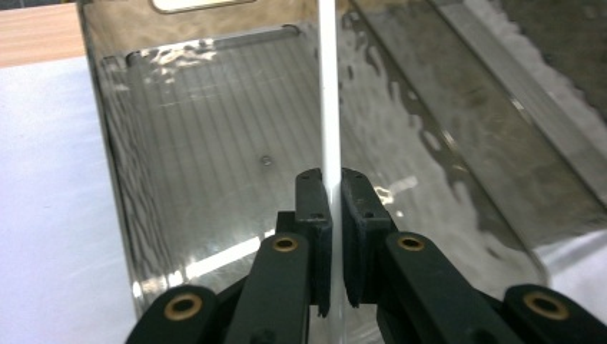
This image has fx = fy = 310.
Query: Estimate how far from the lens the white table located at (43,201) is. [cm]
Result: 18.6
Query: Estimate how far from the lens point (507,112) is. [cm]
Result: 17.9
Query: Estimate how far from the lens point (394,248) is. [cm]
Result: 7.0
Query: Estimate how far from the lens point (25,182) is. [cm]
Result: 18.9
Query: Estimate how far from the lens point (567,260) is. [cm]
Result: 22.0
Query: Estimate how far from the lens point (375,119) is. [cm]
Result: 21.0
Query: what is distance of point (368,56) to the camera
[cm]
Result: 19.8
